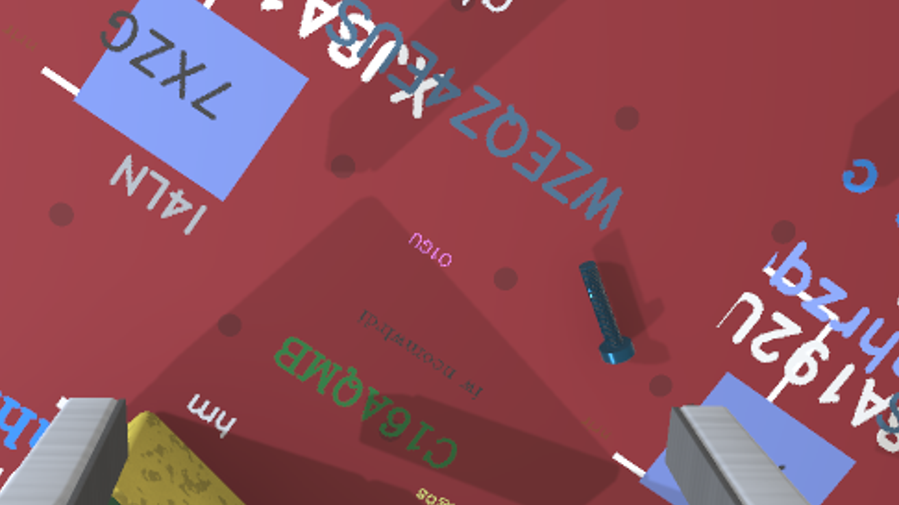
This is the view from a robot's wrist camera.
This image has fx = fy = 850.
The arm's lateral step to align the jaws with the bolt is five centimetres right.
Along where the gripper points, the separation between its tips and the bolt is three centimetres.
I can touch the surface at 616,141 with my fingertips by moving five centimetres right, five centimetres up and four centimetres forward.
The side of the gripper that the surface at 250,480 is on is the left.
